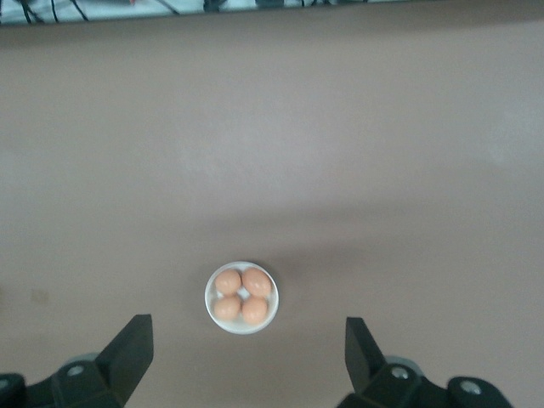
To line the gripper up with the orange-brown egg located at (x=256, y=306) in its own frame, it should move 0.015 m left and 0.149 m down.
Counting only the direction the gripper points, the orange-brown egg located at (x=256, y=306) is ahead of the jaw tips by 0.362 m.
